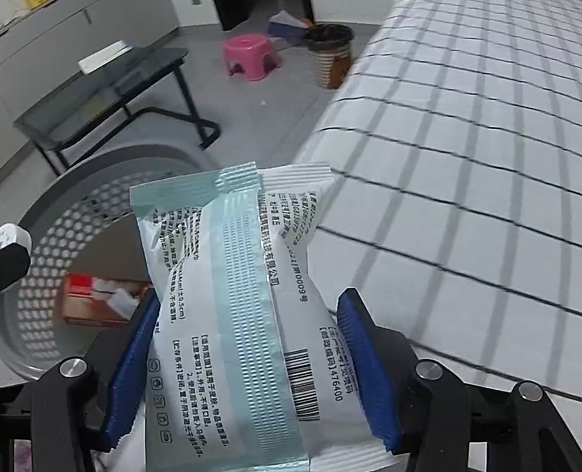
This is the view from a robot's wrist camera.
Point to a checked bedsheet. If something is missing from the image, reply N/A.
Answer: (515, 166)
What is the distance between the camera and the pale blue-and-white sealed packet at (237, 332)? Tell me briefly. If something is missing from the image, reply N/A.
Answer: 8.9 centimeters.
